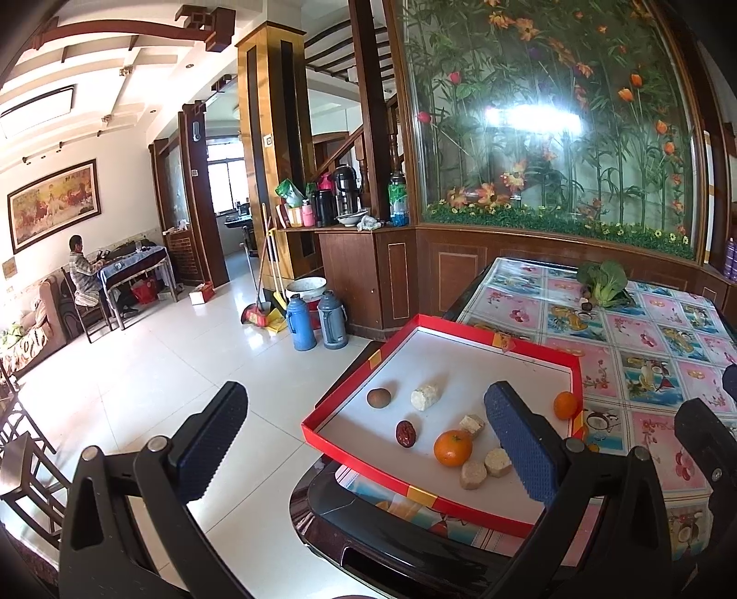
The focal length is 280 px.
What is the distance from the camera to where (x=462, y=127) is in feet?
4.070

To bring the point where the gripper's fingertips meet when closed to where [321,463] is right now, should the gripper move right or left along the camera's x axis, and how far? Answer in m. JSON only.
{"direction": "left", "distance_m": 0.046}

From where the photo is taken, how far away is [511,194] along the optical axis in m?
1.242

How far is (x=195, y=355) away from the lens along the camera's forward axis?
1847mm

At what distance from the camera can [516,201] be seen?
125.3 centimetres

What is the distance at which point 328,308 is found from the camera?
5.590 feet

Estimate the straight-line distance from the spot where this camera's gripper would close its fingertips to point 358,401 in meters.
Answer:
0.195

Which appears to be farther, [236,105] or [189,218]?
[236,105]

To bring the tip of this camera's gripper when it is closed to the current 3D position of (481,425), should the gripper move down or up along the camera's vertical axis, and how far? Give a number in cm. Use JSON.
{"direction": "down", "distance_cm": 8.0}

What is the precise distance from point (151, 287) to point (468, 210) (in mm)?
3787

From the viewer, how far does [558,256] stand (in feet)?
3.837

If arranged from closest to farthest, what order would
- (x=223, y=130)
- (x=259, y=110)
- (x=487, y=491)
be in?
(x=487, y=491) < (x=259, y=110) < (x=223, y=130)

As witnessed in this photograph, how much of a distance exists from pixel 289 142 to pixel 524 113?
1634 mm

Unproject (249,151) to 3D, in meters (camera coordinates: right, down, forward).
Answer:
(-0.922, -1.213, 1.886)

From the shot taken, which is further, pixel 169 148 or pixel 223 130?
pixel 223 130

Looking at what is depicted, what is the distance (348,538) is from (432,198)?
1597 millimetres

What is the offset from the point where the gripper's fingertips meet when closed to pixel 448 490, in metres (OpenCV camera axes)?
(0.073, 0.127, 0.070)

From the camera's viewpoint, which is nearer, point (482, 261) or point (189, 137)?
point (482, 261)

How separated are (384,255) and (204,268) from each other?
2698mm

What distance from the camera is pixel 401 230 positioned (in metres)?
1.548

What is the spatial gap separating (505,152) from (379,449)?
4.869ft

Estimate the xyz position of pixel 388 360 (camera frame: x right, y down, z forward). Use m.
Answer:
(0.031, 0.076, 0.375)

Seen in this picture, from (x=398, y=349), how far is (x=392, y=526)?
24.7cm

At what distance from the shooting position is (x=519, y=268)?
0.698 m

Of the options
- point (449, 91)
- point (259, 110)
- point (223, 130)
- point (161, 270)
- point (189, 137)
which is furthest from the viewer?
point (223, 130)

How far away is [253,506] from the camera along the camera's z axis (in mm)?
828

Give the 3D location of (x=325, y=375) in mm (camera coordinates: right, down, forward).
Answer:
(-228, 407, 1576)
